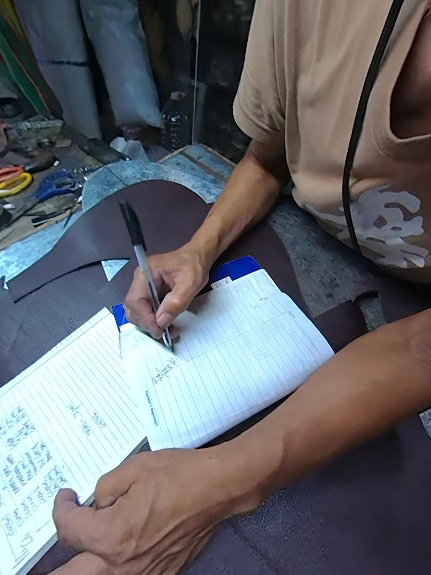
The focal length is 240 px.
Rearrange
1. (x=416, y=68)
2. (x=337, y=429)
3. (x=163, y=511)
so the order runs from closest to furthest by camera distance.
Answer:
(x=416, y=68), (x=163, y=511), (x=337, y=429)

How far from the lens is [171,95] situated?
1.49 m

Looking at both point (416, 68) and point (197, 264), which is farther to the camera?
point (197, 264)

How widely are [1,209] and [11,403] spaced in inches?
13.84

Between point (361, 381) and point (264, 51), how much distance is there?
31.2 centimetres

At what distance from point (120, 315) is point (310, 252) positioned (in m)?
0.30

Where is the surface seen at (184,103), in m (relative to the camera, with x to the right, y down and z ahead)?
(-0.196, -1.167, 1.537)

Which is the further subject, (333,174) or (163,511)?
(333,174)

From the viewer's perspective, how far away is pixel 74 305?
0.32 m

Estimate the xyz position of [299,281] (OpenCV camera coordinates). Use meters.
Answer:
(0.125, -0.007, 0.351)

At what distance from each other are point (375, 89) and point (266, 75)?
4.83 inches

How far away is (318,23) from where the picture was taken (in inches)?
7.07

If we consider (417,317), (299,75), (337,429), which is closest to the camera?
(337,429)

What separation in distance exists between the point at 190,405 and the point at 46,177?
0.55 meters

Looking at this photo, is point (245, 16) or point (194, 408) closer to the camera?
point (194, 408)

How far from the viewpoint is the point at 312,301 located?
0.33 meters

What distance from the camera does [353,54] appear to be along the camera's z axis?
0.17 m

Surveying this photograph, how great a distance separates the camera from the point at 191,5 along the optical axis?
1.24m

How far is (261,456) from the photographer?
0.607 feet

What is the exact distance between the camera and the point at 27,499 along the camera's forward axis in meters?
0.20

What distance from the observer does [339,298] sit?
33.6cm

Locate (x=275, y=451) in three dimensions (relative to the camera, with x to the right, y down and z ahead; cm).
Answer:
(4.8, 13.0, 18.6)

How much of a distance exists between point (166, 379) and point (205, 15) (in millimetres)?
1723
